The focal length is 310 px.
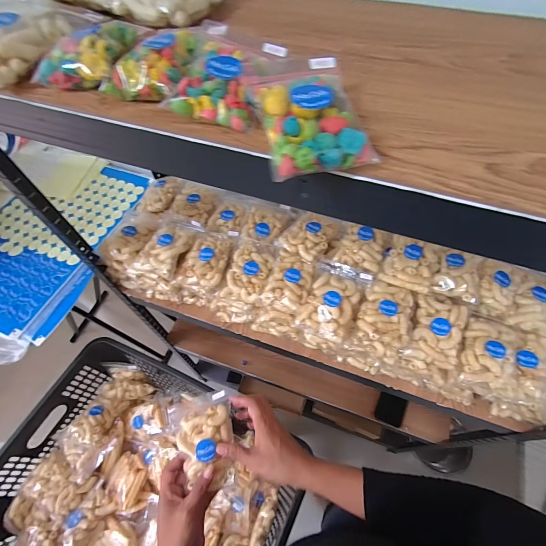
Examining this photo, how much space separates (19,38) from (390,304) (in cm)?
53.7

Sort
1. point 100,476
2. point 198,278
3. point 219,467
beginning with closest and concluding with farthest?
point 219,467, point 198,278, point 100,476

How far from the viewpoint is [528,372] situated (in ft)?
1.524

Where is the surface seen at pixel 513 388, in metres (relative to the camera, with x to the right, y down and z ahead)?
(0.356, 0.172, 0.440)

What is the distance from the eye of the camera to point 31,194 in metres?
0.504

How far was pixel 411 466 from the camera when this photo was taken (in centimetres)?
126.4

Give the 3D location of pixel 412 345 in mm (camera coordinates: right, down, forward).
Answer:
(227, 119, 488)

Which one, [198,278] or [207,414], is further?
[198,278]

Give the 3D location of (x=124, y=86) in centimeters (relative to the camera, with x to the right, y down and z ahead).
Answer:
(-12.5, -15.6, 27.2)

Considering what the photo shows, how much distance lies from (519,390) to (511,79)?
0.425 metres

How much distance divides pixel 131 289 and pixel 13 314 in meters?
0.234

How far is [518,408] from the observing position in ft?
1.624

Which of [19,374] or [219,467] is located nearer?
[219,467]

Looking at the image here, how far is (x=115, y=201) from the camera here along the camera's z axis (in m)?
0.828

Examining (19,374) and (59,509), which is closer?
(59,509)

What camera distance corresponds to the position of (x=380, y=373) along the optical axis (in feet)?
1.879

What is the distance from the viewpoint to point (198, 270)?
0.581m

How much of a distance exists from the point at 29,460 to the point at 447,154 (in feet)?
2.983

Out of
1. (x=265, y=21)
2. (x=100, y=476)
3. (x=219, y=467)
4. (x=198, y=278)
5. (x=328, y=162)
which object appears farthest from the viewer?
(x=100, y=476)

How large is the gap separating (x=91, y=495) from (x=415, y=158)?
2.711ft

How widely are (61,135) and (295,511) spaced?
2.104 feet

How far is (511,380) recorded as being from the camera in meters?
0.447

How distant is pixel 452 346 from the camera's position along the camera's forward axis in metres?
0.482
